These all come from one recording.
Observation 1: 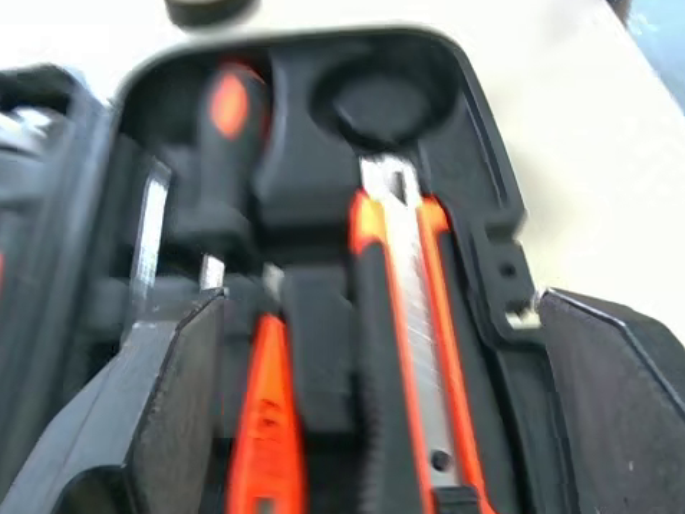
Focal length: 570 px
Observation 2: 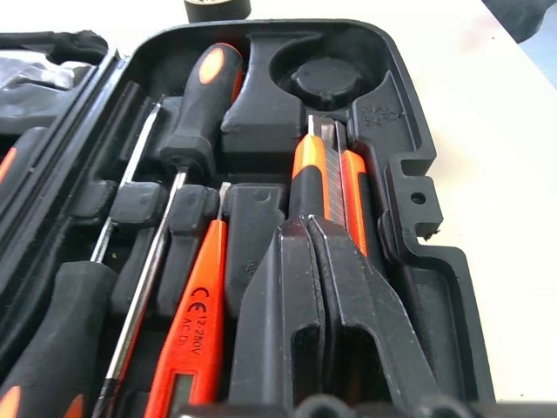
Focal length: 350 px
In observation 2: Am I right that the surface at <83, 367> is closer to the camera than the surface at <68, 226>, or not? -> Yes
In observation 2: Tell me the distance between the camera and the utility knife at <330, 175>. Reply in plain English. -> Its depth is about 4.9 inches.
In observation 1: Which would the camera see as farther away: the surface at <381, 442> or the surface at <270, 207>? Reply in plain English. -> The surface at <270, 207> is further.
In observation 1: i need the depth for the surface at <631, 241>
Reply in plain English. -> Approximately 7.1 inches.
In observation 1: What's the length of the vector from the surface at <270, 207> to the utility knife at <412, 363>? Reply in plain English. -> I get 2.9 inches.
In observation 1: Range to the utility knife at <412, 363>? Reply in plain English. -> I'd say 5.8 inches.
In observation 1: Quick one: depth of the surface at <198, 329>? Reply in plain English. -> It's about 3.3 inches away.
